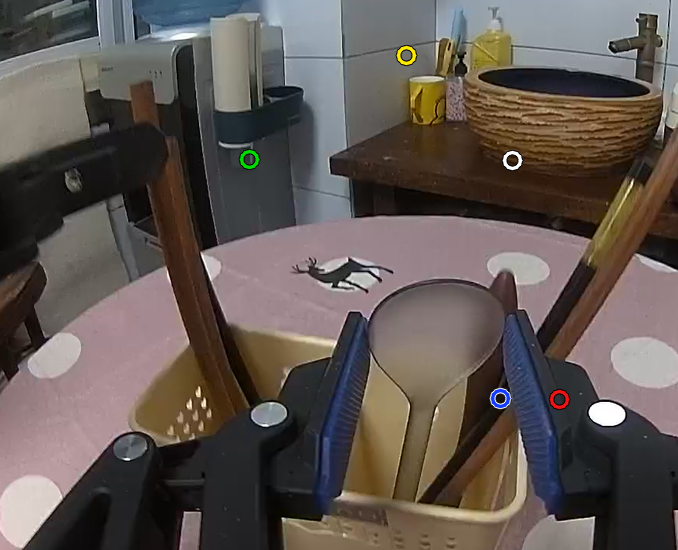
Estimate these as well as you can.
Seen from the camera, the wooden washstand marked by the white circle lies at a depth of 74.8 centimeters.
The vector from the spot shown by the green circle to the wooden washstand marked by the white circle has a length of 48.3 centimeters.
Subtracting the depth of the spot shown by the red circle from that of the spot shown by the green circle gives 79.2 centimeters.
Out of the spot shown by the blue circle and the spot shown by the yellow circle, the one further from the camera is the spot shown by the yellow circle.
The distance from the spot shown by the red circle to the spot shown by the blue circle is 8.3 centimeters.
